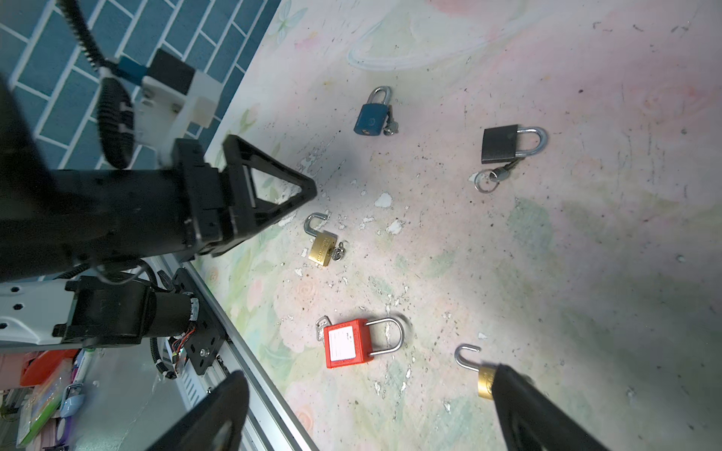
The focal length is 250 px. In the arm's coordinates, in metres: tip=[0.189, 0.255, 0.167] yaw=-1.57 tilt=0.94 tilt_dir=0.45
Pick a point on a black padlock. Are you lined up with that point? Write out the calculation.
Black padlock: pixel (500, 151)
Where the gripper would land if lowered vertically: (455, 354)
Gap right in the picture: about 0.062 m
Gap up in the picture: about 0.162 m
Picture right, in the arm's axes = (cos(yaw), sin(yaw)) = (cos(-1.57), sin(-1.57)) = (0.001, -1.000)
Picture up, in the arm's axes = (-sin(yaw), cos(yaw)) = (1.000, 0.001)
Move = gap right * picture right + gap up * picture up = 0.062 * (0.001, -1.000) + 0.162 * (1.000, 0.001) = (0.162, -0.062) m
New position = tip + move = (0.189, 0.255) + (0.162, -0.062) = (0.351, 0.193) m
Distance to move = sqrt(0.162^2 + (-0.062)^2) = 0.173 m
Lined up (within 0.02 m)? 0.173 >= 0.02, so no
